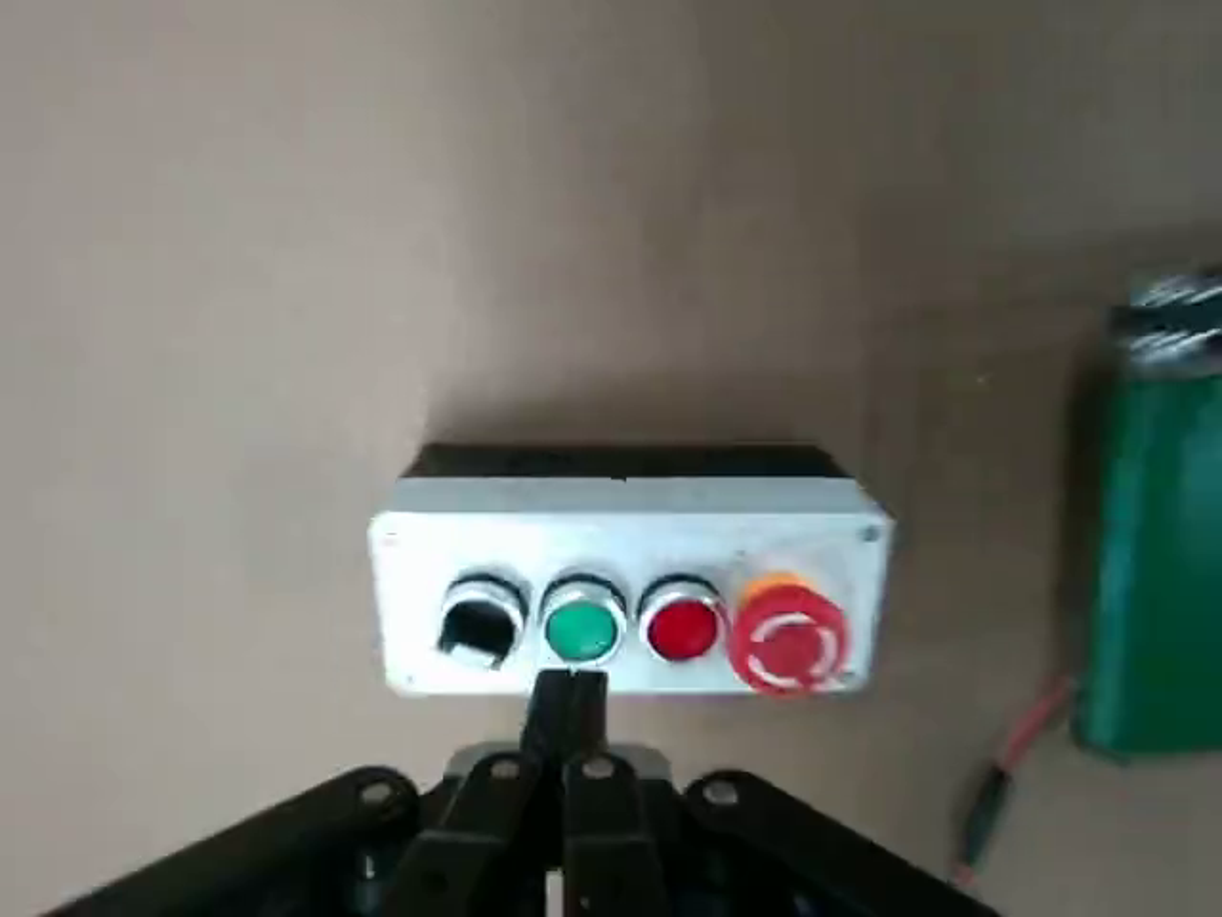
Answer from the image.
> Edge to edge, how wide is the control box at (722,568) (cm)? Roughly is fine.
9 cm
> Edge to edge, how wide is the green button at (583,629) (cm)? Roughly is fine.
2 cm
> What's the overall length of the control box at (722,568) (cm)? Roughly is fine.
17 cm
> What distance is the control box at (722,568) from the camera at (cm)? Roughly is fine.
25 cm
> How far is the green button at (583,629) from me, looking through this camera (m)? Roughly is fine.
0.24 m
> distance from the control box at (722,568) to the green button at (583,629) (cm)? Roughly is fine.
5 cm
